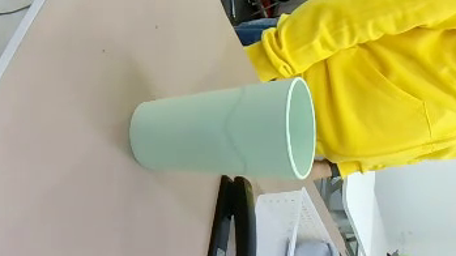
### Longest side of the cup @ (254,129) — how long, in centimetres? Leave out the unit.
17.6

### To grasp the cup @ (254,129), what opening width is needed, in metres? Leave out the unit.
0.072

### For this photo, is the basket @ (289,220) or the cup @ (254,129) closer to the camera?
cup

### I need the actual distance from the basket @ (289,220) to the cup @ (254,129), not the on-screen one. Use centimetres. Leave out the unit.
33.4

